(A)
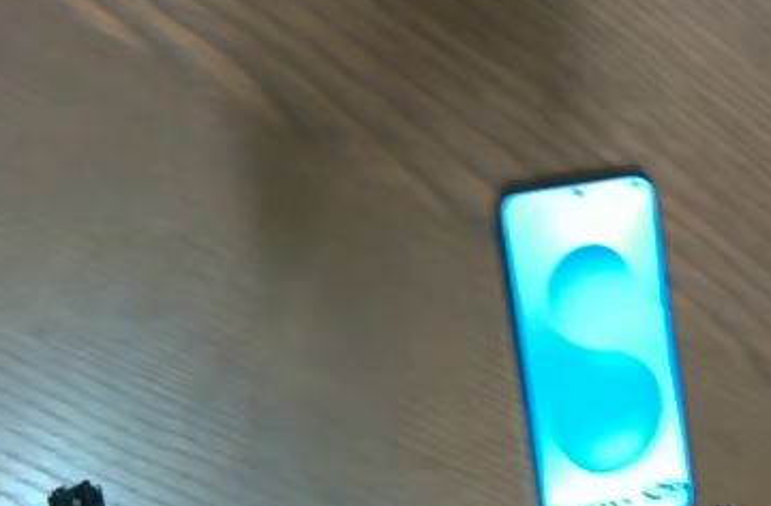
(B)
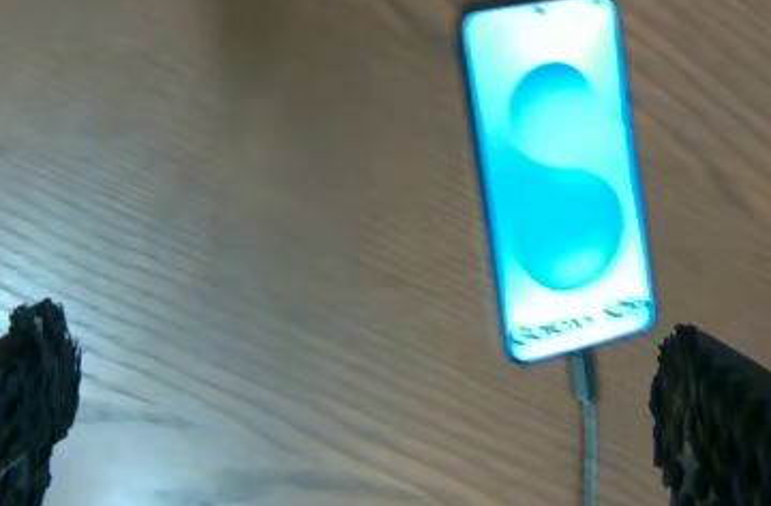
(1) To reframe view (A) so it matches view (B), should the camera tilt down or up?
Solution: Down.
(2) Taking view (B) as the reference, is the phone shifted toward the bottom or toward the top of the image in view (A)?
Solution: Toward the bottom.
